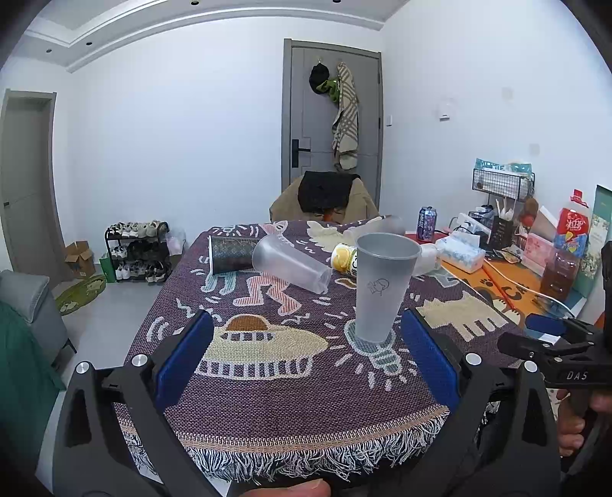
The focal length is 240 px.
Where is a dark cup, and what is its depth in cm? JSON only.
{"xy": [231, 254], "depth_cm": 48.5}
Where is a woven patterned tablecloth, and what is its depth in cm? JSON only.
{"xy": [268, 390], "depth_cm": 24.0}
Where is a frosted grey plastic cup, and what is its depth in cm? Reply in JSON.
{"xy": [381, 285], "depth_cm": 26.7}
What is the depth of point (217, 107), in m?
1.579
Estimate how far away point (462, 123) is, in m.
0.943
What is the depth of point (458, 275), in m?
0.511
